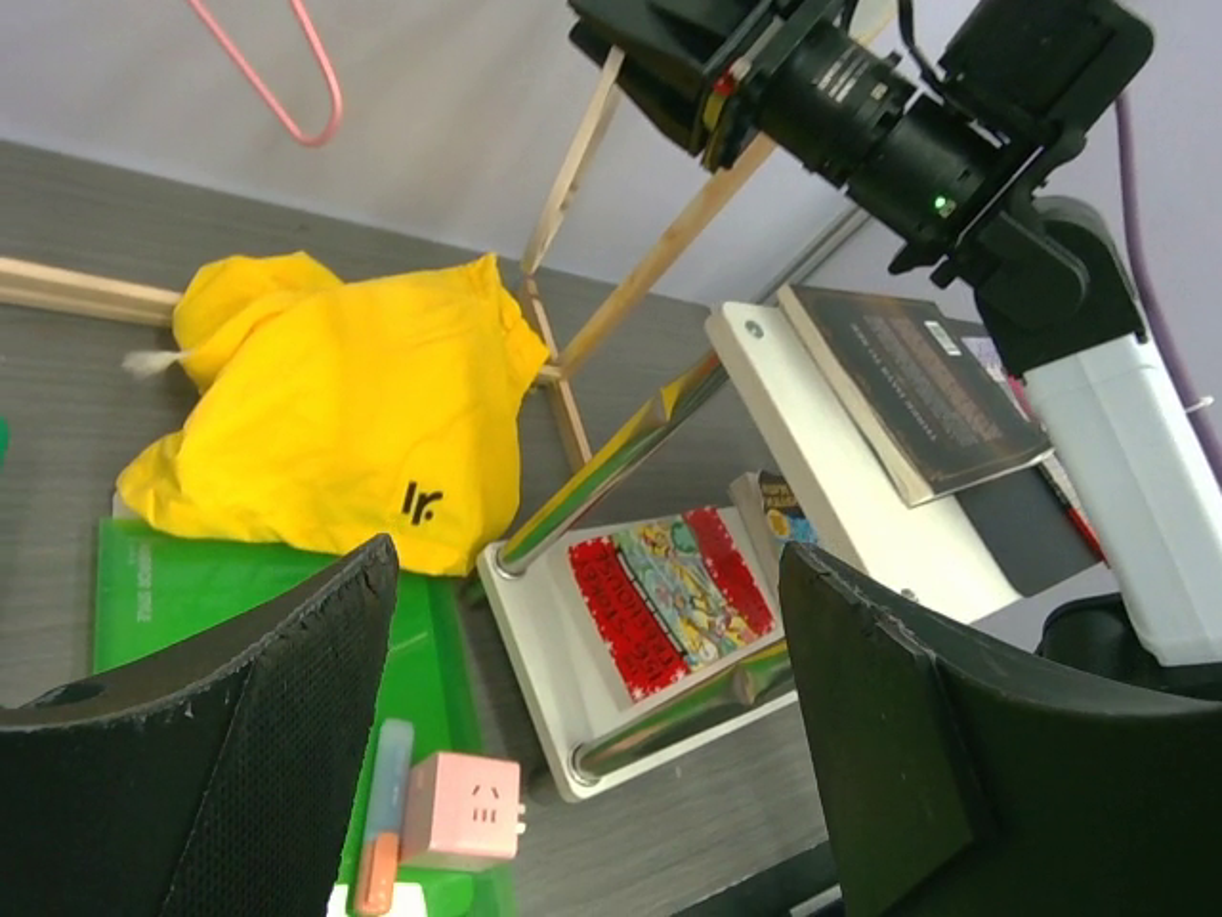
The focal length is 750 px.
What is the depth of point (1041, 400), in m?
0.36
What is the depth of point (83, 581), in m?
0.47
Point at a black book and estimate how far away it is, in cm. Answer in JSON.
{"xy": [944, 428], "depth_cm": 44.4}
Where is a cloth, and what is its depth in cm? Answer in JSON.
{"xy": [354, 415], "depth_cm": 54.3}
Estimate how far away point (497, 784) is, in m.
0.49
